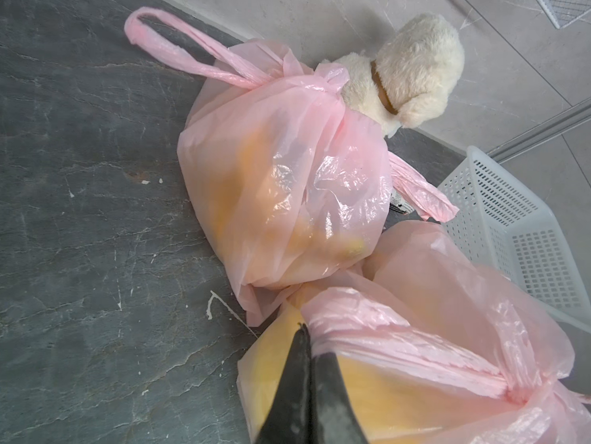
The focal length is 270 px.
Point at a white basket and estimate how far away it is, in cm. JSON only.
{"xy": [505, 231], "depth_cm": 67.9}
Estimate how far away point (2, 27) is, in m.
0.265
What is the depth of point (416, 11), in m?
0.451
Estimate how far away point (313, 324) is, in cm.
8.9
